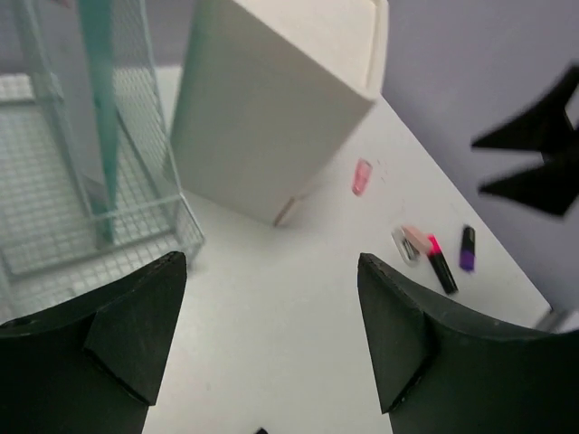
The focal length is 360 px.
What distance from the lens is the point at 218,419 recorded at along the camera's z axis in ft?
1.24

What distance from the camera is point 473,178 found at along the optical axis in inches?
30.88

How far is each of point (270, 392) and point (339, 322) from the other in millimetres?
138

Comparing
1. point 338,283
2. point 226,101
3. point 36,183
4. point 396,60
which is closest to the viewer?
point 226,101

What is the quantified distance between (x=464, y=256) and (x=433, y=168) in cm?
22.1

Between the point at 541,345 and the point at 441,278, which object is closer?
the point at 541,345

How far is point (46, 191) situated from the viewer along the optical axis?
43.0cm

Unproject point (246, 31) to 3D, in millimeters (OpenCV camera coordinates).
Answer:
(-31, -164, 306)

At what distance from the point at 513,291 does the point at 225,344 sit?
1.853ft

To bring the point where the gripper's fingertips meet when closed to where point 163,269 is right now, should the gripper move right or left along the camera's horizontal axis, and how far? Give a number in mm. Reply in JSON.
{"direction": "left", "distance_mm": 36}

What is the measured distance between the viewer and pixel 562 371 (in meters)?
0.04

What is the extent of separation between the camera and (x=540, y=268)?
0.72 metres

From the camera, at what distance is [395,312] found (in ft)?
0.32

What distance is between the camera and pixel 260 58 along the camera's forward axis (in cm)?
32.3

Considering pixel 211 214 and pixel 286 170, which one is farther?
pixel 211 214

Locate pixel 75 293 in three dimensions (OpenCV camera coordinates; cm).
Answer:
(-22.7, 8.0, 38.6)

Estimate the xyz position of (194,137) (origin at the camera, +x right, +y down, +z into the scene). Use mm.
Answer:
(-104, -98, 422)

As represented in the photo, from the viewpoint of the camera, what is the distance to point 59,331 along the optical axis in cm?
6.8

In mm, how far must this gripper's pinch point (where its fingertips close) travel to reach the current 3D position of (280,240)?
377

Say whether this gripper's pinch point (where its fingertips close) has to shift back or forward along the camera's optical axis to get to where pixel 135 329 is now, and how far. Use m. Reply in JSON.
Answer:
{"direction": "back", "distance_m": 0.050}

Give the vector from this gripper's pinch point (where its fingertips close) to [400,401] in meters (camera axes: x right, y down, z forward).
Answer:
(0.037, 0.031, -0.056)

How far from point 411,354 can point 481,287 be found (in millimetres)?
652

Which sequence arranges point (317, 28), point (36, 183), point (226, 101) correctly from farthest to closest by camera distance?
point (36, 183) > point (317, 28) > point (226, 101)

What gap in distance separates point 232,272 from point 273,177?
137 mm

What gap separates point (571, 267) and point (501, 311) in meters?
0.20

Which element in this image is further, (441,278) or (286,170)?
(441,278)

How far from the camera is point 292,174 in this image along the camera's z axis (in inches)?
17.06
